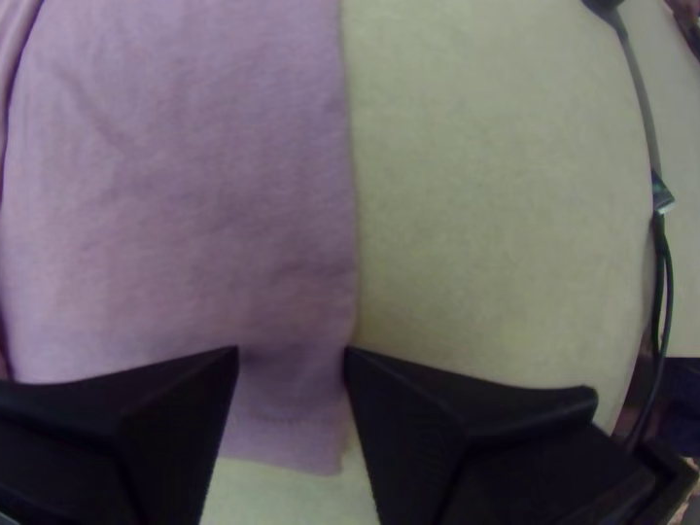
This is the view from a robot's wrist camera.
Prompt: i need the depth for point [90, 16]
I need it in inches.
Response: 4.1 in

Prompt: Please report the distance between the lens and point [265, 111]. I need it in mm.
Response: 115 mm

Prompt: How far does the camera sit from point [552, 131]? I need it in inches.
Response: 5.1 in

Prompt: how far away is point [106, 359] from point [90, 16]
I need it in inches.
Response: 7.2 in

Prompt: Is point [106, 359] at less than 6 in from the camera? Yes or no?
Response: yes

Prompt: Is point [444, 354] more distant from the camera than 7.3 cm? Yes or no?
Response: yes

